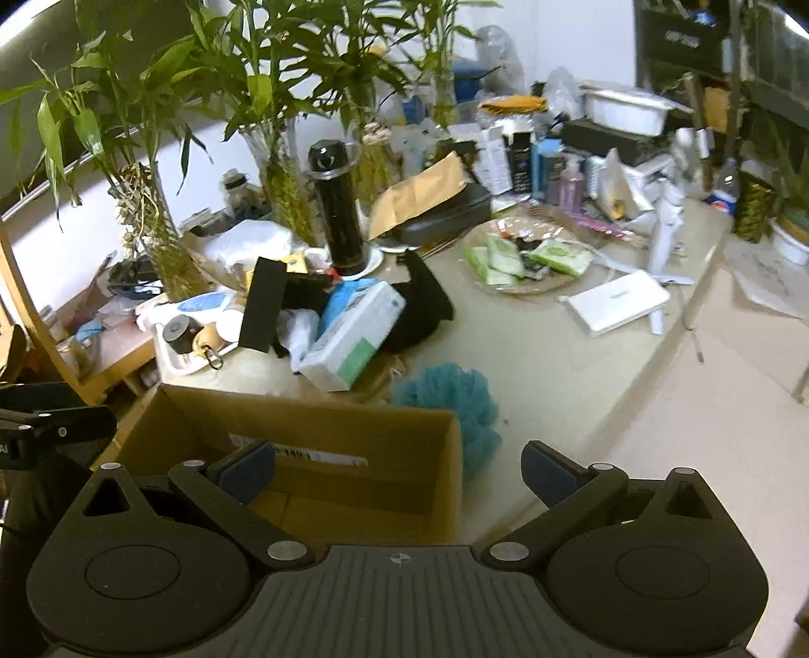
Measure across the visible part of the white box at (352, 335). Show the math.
True span: about 15.3 cm
Endpoints: (317, 387), (389, 284)
Span in the image = sqrt((389 - 317)^2 + (387 - 284)^2) = 126 px
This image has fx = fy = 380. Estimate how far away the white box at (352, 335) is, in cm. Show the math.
Depth = focal length * true span / span in the image = 380 * 15.3 / 126 = 46.1 cm
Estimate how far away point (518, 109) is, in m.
0.846
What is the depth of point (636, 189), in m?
0.582
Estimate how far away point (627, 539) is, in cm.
5.4
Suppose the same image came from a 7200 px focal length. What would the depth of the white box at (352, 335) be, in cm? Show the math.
Depth = focal length * true span / span in the image = 7200 * 15.3 / 126 = 874.3 cm
